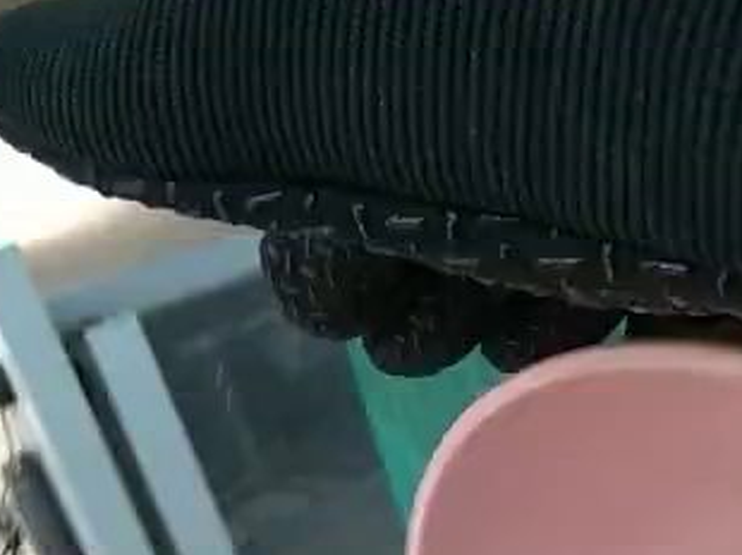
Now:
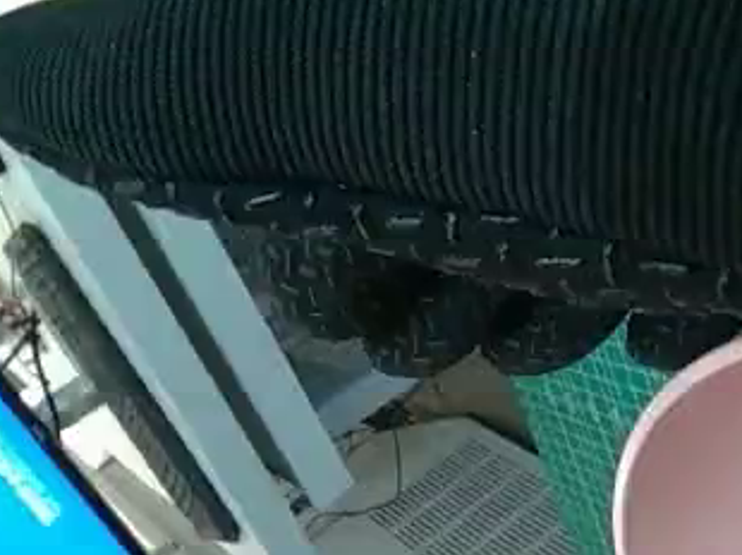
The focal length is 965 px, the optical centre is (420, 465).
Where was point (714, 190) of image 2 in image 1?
on the gripper
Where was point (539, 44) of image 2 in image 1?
on the gripper
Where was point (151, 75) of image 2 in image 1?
on the gripper
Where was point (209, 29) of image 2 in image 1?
on the gripper
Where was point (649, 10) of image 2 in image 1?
on the gripper
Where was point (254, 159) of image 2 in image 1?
on the gripper
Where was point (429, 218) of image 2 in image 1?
on the gripper
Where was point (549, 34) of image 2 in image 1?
on the gripper
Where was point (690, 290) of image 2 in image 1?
on the gripper
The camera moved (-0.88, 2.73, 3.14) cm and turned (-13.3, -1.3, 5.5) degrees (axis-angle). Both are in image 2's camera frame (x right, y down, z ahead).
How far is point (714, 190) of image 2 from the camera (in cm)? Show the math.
In image 1: it moves with the camera, so can't triangulate
Estimated depth: about 6.1 cm
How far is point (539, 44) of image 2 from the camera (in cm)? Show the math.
In image 1: it moves with the camera, so can't triangulate
Estimated depth: about 6.2 cm
